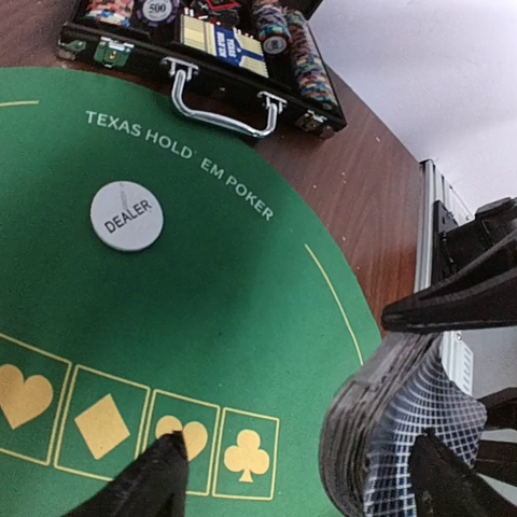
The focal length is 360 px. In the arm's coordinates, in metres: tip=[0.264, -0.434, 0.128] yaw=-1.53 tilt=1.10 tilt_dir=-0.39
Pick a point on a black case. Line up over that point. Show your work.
Black case: at (140, 53)
Spot straight below the gripper: (298, 454)
Offset right in the picture ≈ -0.088 m
Offset up in the picture ≈ 0.253 m
Picture right, in the arm's axes = (cos(yaw), sin(yaw)) = (cos(-1.53), sin(-1.53)) = (0.041, -0.999)
Picture up, in the arm's axes = (-sin(yaw), cos(yaw)) = (0.999, 0.041)
Move = offset right × picture right + offset up × picture up = -0.088 × (0.041, -0.999) + 0.253 × (0.999, 0.041) = (0.249, 0.098) m
Goal = tip + move = (0.264, -0.434) + (0.249, 0.098) = (0.513, -0.336) m
Length of the move = √(0.249² + 0.098²) = 0.268 m
Already lined up (within 0.02 m)? 0.268 ≥ 0.02, so no
